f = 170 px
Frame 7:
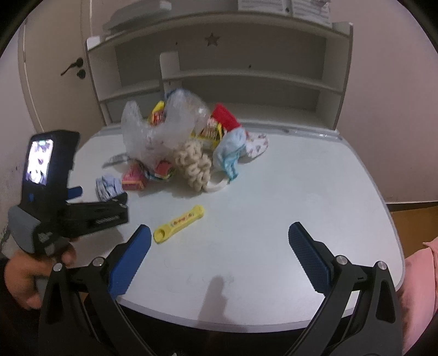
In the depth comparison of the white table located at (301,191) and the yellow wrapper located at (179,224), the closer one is the yellow wrapper.
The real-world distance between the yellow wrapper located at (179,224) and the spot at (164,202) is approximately 2.2 in.
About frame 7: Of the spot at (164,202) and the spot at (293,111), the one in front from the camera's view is the spot at (164,202).
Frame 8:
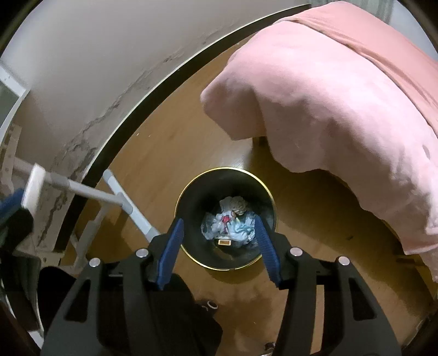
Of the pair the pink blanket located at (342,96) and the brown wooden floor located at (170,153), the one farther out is the brown wooden floor.
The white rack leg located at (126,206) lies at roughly 25.8 in from the camera.
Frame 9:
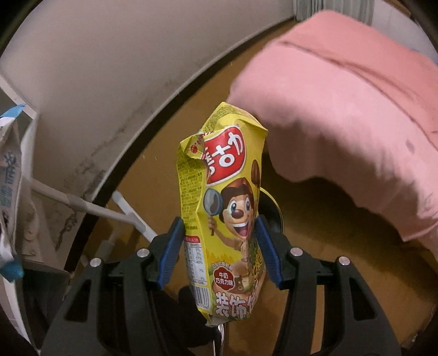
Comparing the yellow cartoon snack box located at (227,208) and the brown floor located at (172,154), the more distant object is the brown floor.
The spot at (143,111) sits 31.4 in from the camera.
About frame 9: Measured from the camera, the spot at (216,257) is 3.7 in away.
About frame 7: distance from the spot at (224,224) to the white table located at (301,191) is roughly 5.4 in
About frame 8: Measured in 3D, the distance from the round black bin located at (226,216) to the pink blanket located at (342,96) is 19.5 in.
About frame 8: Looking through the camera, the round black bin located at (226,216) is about 22.5 in away.
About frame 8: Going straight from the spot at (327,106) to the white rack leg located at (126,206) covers 30.3 in.
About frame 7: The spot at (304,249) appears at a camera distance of 3.4 in.
